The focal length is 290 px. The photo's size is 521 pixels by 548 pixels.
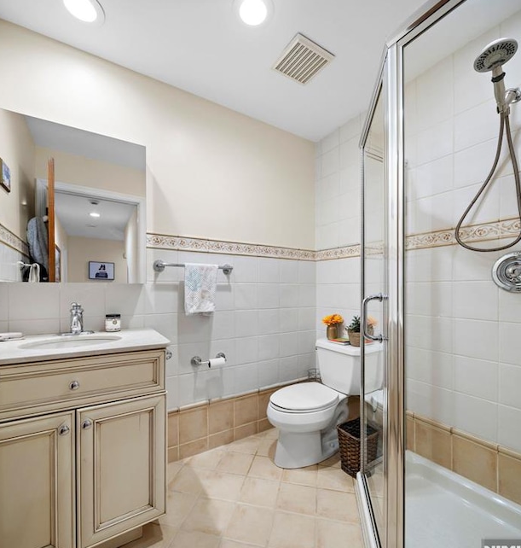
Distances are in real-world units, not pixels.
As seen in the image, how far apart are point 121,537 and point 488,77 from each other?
252 cm

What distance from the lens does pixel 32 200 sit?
1.41 metres

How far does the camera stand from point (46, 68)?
147 cm

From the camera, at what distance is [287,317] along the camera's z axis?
7.40 feet

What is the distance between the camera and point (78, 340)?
4.66 ft

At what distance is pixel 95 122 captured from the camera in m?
1.59

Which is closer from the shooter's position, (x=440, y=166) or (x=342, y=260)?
(x=440, y=166)

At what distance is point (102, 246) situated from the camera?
1.59 metres

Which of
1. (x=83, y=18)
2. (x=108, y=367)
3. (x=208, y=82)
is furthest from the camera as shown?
(x=208, y=82)

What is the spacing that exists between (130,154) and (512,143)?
187 centimetres

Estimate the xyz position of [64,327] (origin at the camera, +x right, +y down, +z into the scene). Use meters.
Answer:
(-1.00, 0.27, 1.48)

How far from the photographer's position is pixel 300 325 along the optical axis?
2322 mm

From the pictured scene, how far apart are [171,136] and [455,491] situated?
7.91 feet

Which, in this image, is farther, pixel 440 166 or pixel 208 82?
pixel 208 82

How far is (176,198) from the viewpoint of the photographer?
183 cm

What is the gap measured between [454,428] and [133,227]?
6.45 feet

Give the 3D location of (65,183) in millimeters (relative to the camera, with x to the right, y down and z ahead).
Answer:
(-997, -465, 1489)

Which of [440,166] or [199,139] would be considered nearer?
[440,166]

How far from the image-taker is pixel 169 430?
174cm

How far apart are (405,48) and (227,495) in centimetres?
205

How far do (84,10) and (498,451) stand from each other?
8.84ft

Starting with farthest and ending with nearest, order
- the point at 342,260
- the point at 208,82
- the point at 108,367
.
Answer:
1. the point at 342,260
2. the point at 208,82
3. the point at 108,367

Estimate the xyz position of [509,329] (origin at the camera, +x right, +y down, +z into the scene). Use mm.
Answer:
(1071, 240, 1236)
